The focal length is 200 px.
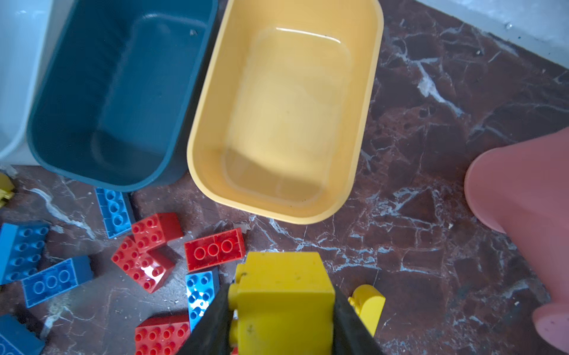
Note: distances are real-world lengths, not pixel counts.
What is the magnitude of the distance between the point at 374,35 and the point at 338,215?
18.6cm

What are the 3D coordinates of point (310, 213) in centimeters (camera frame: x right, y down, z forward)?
(3.3, 3.2, 19.8)

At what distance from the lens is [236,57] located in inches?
9.52

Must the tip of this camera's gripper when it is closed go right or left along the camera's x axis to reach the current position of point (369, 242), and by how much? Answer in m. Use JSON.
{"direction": "right", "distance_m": 0.112}

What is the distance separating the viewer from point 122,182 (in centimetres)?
21.7

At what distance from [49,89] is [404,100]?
16.32 inches

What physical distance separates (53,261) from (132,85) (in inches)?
9.44

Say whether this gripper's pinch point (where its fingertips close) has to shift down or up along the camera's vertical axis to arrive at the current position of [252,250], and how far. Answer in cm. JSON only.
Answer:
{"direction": "down", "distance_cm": 3.2}

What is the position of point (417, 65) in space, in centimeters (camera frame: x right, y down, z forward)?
(18.5, -14.0, 26.3)

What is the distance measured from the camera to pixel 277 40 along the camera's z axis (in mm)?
271

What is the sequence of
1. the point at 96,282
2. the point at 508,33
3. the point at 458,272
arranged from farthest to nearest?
the point at 508,33 → the point at 96,282 → the point at 458,272

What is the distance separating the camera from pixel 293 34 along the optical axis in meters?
0.271

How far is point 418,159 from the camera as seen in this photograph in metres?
0.250

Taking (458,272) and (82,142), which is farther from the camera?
(82,142)

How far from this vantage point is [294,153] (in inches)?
10.02

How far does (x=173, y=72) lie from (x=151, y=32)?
0.224 ft

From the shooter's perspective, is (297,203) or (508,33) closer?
(297,203)

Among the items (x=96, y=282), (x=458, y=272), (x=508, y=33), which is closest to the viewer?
(x=458, y=272)

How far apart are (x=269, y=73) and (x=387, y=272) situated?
0.275 m

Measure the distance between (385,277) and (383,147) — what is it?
0.481 feet

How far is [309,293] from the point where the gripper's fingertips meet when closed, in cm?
2.4

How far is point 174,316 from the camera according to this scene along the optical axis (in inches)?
9.46

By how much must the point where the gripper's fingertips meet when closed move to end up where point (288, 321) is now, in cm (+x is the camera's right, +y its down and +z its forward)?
(0.6, 0.1, -1.7)

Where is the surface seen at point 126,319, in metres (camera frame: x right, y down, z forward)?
(-0.185, 0.162, 0.246)

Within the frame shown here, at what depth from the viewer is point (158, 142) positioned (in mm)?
266

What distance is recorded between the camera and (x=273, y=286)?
0.078 m
